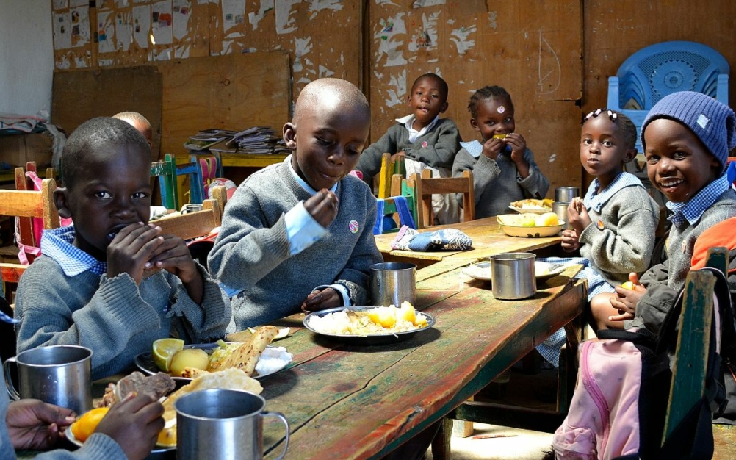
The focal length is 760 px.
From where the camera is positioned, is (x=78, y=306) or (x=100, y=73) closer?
(x=78, y=306)

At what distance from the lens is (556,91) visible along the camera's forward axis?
584cm

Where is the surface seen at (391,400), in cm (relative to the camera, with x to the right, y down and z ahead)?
(4, 30, 135)

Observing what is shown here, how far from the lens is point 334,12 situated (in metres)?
6.46

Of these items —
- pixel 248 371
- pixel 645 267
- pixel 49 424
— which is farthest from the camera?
pixel 645 267

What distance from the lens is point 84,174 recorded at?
165 cm

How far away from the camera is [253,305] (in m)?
2.22

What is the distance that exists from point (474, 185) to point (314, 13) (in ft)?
9.16

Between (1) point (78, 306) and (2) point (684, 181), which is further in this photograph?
(2) point (684, 181)

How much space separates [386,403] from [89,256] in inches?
29.1

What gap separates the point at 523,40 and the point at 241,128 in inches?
104

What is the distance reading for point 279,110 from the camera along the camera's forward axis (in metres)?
6.78

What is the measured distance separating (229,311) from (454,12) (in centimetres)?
477

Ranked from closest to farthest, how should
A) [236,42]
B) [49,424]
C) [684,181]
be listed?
[49,424] → [684,181] → [236,42]

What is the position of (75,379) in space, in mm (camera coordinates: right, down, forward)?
(-475, 242, 1220)

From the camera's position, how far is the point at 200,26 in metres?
7.05

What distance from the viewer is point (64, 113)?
771 cm

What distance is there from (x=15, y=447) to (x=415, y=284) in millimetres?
1251

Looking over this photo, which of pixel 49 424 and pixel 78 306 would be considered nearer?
pixel 49 424

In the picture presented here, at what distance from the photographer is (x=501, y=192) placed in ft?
15.5

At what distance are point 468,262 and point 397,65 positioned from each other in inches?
149

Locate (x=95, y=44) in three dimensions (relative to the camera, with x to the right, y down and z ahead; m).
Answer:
(-2.77, -1.88, 7.59)

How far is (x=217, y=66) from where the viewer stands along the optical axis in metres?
6.99
